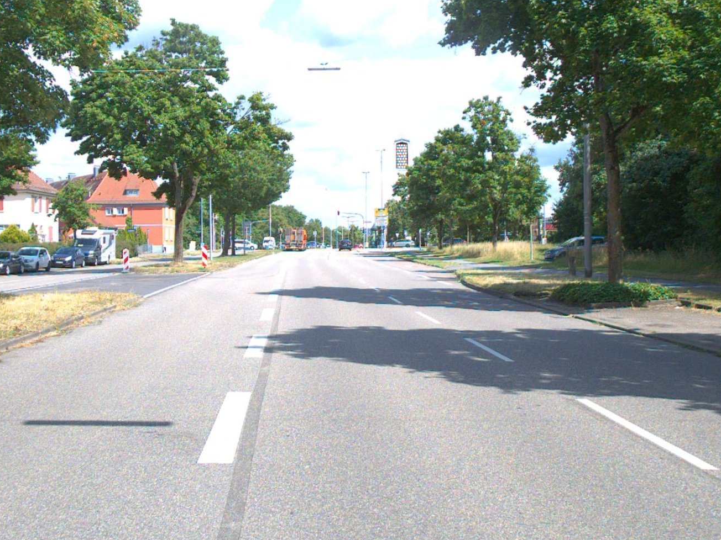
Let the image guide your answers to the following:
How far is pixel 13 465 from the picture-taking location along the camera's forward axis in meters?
6.36

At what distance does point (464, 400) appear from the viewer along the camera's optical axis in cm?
938

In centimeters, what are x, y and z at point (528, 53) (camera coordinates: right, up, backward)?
(467, 577, -2500)

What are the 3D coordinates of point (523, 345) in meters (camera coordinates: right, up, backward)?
(2.65, -1.16, -14.70)

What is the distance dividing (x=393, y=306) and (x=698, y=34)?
9.56m

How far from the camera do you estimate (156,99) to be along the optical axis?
155 feet

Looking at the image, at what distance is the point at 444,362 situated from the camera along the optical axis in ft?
40.7

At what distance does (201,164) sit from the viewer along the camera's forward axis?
55942 mm

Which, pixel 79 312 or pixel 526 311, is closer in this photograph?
pixel 79 312

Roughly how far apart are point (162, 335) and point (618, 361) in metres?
7.62

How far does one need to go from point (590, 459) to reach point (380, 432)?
176 cm

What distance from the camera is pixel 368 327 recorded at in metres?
17.4

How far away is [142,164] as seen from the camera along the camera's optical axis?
4594 centimetres

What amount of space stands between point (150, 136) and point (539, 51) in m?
27.5

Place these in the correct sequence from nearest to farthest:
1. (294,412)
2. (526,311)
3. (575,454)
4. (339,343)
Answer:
(575,454) < (294,412) < (339,343) < (526,311)

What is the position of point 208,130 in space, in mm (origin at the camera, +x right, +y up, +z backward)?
(-8344, 7334, -48527)

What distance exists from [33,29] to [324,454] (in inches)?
482

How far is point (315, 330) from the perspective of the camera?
54.4 ft

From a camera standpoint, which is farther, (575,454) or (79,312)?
(79,312)

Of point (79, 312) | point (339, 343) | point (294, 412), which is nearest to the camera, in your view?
point (294, 412)

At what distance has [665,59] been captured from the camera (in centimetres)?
1986

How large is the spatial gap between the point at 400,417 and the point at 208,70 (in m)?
44.2

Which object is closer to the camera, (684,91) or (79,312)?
(79,312)
